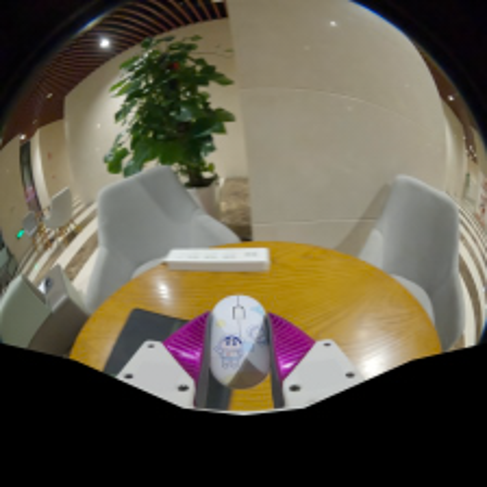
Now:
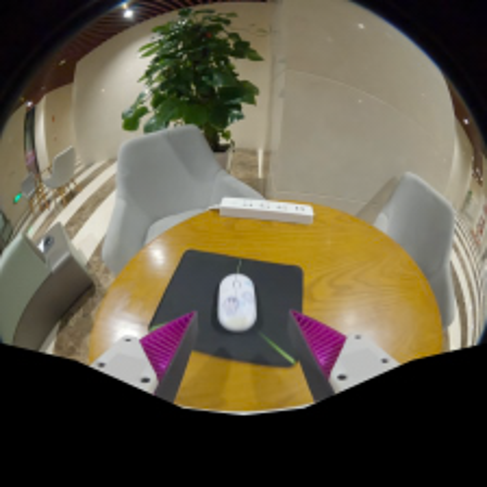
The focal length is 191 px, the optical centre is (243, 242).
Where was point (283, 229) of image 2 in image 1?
[231, 280]
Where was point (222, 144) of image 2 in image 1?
[207, 177]
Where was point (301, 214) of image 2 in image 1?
[251, 261]
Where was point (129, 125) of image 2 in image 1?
[113, 167]
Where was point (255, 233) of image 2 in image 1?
[199, 289]
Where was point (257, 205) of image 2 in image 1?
[202, 256]
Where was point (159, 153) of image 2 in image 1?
[135, 198]
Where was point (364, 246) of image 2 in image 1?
[335, 289]
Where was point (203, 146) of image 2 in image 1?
[177, 186]
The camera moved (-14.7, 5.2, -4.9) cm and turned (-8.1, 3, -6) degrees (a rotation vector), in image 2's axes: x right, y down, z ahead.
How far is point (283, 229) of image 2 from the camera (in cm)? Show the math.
Same point in image 1: (231, 280)
Lens distortion: small
Without the rotation = (231, 280) rotated by (8.1, -3, 6) degrees = (219, 251)
Disparity in x = 219 - 283 = -64 px
Pixels from centre = 219 - 243 = -24 px
Depth = (focal length * move right - pixels from centre * move ahead) / disparity = (191 * (-14.7) - (-24) * (-4.9)) / (-64) = (-2807.7 - 117.6) / (-64) = -2925.3 / (-64) = 45.7 cm
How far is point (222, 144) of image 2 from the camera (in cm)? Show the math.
Same point in image 1: (207, 177)
Lens distortion: too large to triangulate
Estimated depth ~ 164.7 cm
